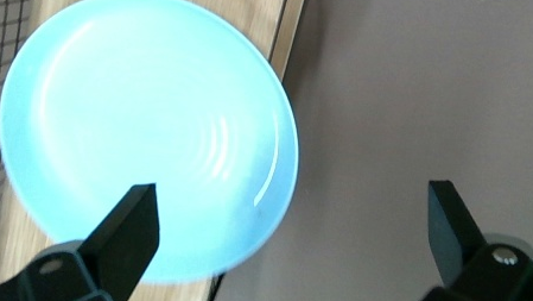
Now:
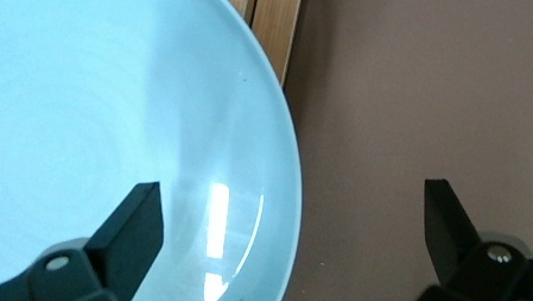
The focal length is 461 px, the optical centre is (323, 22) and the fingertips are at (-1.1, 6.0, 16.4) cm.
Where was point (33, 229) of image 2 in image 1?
[143, 155]
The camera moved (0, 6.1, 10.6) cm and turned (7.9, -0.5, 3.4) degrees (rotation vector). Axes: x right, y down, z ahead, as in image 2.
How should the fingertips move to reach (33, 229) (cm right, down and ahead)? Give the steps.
Match in image 1: (143, 155)
Lens distortion: small
Without the rotation = (143, 155) rotated by (-7.9, 0.5, -3.4) degrees = (149, 238)
Disparity in x = 149 - 33 = 116 px
Pixels from centre = 149 - 323 = -174 px
Depth = (focal length * move right - pixels from centre * move ahead) / disparity = (461 * 0 - (-174) * 10.6) / 116 = (0 - (-1844.4)) / 116 = 1844.4 / 116 = 15.9 cm
Right of the camera = (x - centre x) * depth / focal length = (33 - 323) * 15.9 / 461 = -10.0 cm
Down from the camera = (y - centre y) * depth / focal length = (229 - 22) * 15.9 / 461 = 7.1 cm
Offset = (right, down, depth) - fingertips = (-10.0, 7.1, 15.9) - (-1.1, 6.0, 16.4) = (-8.9, 1.1, -0.5) cm
Is that point where the fingertips would close? no
